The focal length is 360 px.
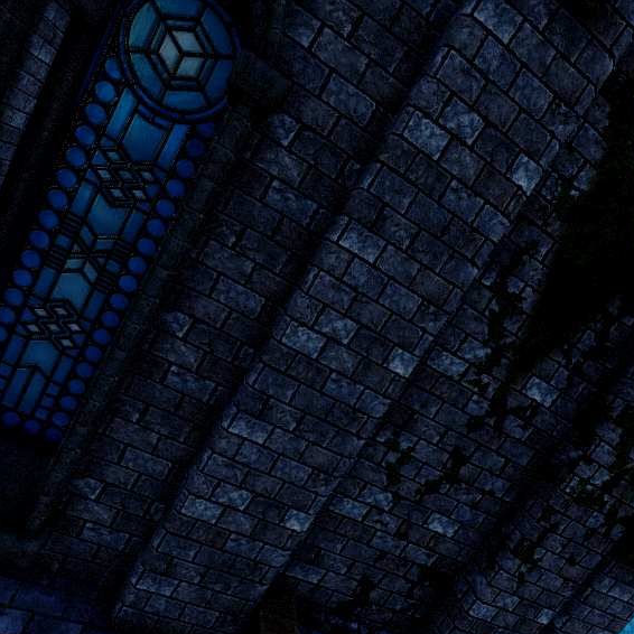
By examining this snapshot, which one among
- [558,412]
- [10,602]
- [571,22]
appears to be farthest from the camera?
[558,412]

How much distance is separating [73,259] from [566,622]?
18.7 ft

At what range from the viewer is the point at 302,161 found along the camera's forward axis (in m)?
2.41

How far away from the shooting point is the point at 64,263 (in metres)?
2.69

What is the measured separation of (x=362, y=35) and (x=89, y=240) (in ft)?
7.82

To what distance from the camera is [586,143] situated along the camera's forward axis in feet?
9.05

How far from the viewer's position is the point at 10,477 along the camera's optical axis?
8.77 feet

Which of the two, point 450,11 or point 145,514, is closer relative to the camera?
point 450,11

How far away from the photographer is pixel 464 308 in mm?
2913

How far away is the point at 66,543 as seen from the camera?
2.78 metres

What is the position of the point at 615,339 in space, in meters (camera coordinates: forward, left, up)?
(3.26, -2.62, -0.21)

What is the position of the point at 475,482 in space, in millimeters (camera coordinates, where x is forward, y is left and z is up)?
(3382, -1470, -1544)

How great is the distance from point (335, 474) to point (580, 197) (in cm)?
285

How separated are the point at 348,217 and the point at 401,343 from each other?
95 centimetres

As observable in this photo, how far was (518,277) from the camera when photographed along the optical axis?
9.62ft

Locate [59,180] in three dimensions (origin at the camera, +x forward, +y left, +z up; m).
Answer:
(2.55, 1.88, 0.99)

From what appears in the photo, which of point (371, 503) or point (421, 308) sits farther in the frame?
point (371, 503)

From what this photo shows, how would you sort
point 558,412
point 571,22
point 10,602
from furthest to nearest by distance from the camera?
point 558,412, point 10,602, point 571,22

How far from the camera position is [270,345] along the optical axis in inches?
95.1

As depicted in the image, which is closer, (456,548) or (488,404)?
(488,404)

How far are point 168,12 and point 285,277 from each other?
1961 mm

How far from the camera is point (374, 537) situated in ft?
10.9

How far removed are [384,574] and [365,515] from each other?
0.75 m
